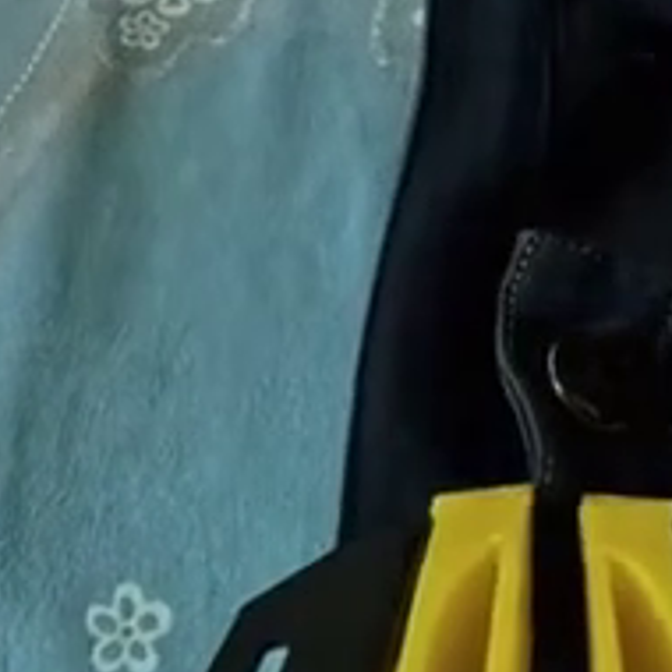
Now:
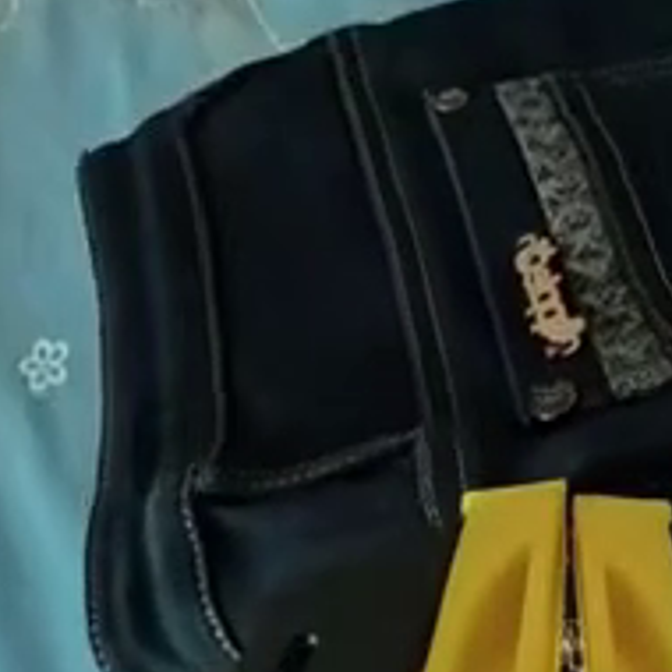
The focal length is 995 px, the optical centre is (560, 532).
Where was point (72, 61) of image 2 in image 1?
[299, 143]
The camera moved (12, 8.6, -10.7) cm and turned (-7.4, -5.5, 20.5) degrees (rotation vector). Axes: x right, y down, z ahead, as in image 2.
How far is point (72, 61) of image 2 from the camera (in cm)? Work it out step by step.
In image 1: (299, 143)
Lens distortion: too large to triangulate
Depth ≈ 37.7 cm
